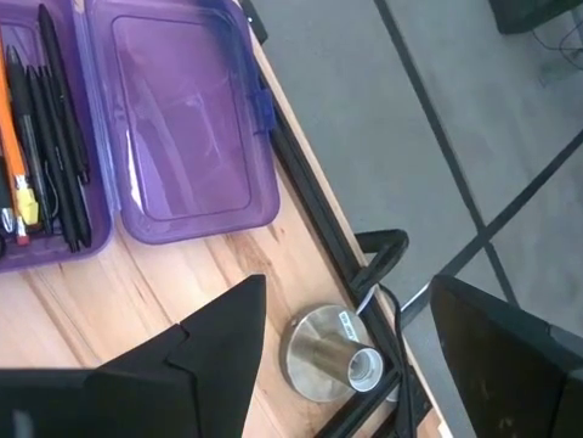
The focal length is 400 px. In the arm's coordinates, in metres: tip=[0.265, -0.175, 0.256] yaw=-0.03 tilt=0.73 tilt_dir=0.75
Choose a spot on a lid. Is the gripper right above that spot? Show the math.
Lid: at (180, 101)
Spot straight below the gripper: (154, 276)
Error right in the picture ≈ 0.013 m
Error up in the picture ≈ 0.158 m
Picture right, in the arm's axes = (cos(yaw), sin(yaw)) = (cos(-0.03), sin(-0.03)) = (1.000, -0.030)
Picture up, in the arm's axes = (-sin(yaw), cos(yaw)) = (0.030, 1.000)
Move = error right × picture right + error up × picture up = 0.013 × (1.000, -0.030) + 0.158 × (0.030, 1.000) = (0.018, 0.158) m
Goal = tip + move = (0.265, -0.175) + (0.018, 0.158) = (0.283, -0.017) m
Length of the move = √(0.018² + 0.158²) = 0.159 m
Lined up (within 0.02 m)? 0.159 ≥ 0.02, so no
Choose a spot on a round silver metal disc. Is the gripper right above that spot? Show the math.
Round silver metal disc: at (330, 320)
Spot straight below the gripper: (154, 276)
Error right in the picture ≈ 0.168 m
Error up in the picture ≈ -0.044 m
Picture right, in the arm's axes = (cos(yaw), sin(yaw)) = (cos(-0.03), sin(-0.03)) = (1.000, -0.030)
Picture up, in the arm's axes = (-sin(yaw), cos(yaw)) = (0.030, 1.000)
Move = error right × picture right + error up × picture up = 0.168 × (1.000, -0.030) + (-0.044) × (0.030, 1.000) = (0.167, -0.049) m
Goal = tip + move = (0.265, -0.175) + (0.167, -0.049) = (0.432, -0.224) m
Length of the move = √(0.167² + (-0.049)²) = 0.174 m
Lined up (within 0.02 m)? 0.174 ≥ 0.02, so no
